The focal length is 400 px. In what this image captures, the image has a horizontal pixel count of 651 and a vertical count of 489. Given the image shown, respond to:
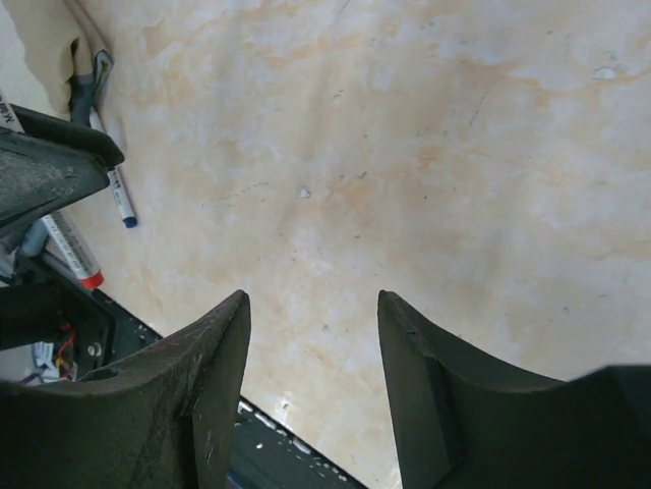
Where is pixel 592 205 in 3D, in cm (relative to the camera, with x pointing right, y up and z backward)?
(12.4, 2.0, -18.4)

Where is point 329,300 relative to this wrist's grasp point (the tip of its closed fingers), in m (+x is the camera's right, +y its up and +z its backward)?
(0.006, -0.014, -0.112)

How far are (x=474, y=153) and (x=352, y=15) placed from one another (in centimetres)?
11.4

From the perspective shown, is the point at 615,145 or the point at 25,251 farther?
the point at 25,251

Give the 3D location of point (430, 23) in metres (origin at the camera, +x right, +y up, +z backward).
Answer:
(0.058, 0.122, -0.216)

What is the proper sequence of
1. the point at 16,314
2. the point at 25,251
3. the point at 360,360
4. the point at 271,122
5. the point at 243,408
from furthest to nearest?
the point at 25,251 → the point at 16,314 → the point at 243,408 → the point at 271,122 → the point at 360,360

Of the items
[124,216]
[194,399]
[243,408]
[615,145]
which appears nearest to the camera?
[194,399]

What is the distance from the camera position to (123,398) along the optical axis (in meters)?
0.054

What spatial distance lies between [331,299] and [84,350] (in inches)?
11.55

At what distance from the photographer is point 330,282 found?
0.852ft

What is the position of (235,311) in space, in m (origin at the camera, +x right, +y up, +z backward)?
(-0.028, -0.019, -0.123)

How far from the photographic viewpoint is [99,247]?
15.51 inches

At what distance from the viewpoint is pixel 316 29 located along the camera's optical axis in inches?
9.95

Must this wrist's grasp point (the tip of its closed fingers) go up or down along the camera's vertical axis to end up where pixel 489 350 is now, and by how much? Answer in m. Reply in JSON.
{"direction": "down", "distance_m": 0.035}

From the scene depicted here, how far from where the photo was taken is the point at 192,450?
81mm

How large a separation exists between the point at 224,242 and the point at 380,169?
0.137m

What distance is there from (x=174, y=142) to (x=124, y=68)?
0.097 m

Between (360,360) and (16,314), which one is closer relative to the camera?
(360,360)

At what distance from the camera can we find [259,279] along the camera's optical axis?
11.41 inches

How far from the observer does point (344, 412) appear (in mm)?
260

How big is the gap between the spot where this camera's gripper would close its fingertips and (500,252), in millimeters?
112

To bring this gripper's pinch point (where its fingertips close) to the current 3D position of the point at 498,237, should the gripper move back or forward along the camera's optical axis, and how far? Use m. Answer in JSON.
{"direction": "forward", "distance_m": 0.056}

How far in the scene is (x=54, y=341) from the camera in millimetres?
415

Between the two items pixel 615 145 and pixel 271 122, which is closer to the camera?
pixel 615 145

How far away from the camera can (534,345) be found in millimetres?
200

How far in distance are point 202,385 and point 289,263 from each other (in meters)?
0.189

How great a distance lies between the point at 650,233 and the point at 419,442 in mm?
156
